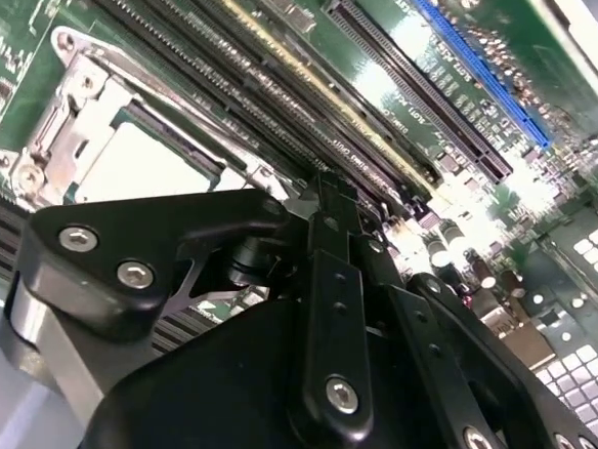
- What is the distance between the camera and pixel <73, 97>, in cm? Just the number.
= 13.7
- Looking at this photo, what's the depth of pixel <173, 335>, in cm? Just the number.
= 20.3
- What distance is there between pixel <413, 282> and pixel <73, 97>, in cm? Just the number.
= 12.8
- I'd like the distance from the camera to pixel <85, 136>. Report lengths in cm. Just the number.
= 14.3
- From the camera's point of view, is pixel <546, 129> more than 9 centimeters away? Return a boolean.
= True
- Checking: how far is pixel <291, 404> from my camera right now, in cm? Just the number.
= 6.5
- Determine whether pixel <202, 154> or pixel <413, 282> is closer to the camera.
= pixel <413, 282>
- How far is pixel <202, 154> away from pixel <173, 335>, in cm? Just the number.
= 10.1
